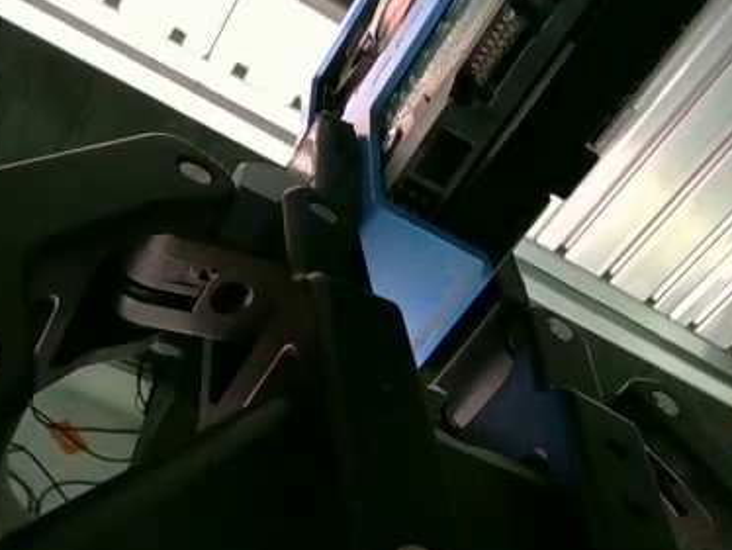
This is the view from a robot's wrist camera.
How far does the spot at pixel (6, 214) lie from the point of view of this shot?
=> I'd estimate 8.5 cm.
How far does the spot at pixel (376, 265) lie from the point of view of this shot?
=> I'd estimate 13.4 cm.
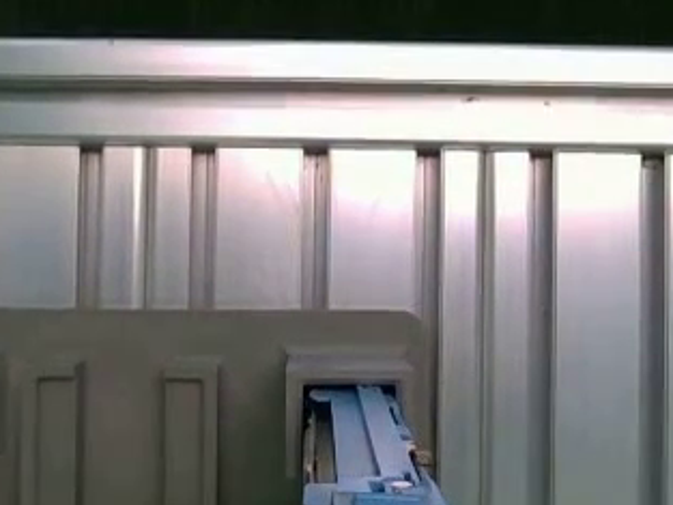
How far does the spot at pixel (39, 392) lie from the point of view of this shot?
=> I'd estimate 28.1 cm.
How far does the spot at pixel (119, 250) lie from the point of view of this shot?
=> I'd estimate 29.6 cm.
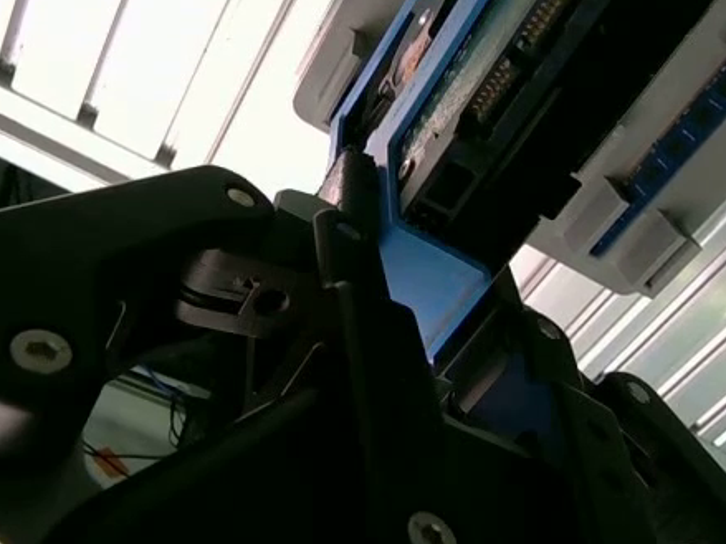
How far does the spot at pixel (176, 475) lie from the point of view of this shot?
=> I'd estimate 6.7 cm.
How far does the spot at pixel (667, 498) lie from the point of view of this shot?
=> I'd estimate 10.3 cm.
